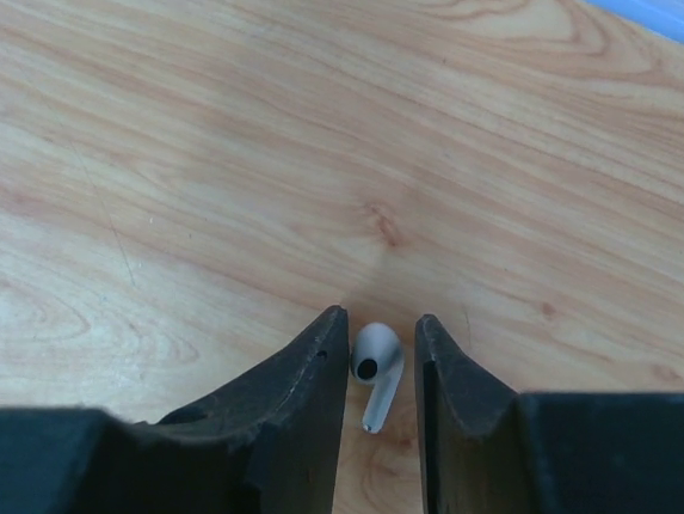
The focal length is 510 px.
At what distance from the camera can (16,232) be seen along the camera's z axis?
0.15 m

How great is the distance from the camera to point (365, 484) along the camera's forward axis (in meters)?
0.15

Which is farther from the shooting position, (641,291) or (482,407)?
(641,291)

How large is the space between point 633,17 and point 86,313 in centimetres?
18.7

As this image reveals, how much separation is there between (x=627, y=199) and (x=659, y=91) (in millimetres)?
36

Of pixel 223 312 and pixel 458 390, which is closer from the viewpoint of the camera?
pixel 458 390

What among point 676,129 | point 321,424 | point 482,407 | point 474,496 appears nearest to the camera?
point 474,496

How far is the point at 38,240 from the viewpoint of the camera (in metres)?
0.15

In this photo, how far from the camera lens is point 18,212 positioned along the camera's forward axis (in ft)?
0.51

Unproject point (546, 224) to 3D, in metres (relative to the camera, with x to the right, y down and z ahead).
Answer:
(0.063, -0.010, 0.152)

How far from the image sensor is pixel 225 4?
0.15 m

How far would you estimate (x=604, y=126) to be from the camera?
0.497 feet

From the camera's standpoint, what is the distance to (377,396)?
15.1cm

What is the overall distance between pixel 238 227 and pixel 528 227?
8.7cm

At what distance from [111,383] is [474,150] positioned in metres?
0.13

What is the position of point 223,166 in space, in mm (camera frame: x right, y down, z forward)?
(-34, -26, 154)

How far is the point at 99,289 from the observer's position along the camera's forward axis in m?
0.15

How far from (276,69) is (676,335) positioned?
148 mm

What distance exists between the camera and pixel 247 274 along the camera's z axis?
0.15 metres

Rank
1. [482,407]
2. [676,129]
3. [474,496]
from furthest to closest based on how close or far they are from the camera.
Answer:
[676,129]
[482,407]
[474,496]

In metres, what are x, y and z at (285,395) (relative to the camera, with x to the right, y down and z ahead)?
(-0.009, 0.023, 0.088)

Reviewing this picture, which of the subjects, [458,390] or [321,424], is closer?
[458,390]

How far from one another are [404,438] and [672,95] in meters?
0.14
